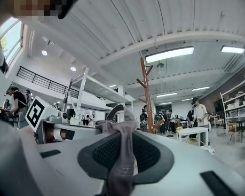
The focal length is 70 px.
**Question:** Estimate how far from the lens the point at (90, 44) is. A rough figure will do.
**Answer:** 151 centimeters

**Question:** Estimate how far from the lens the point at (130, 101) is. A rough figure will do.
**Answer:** 257 centimeters

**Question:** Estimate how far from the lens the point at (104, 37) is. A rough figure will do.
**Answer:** 137 centimeters

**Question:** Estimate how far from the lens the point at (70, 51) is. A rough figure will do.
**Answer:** 148 centimeters

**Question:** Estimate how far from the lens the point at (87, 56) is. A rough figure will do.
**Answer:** 179 centimeters

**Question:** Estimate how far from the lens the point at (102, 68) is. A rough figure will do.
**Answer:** 233 centimeters

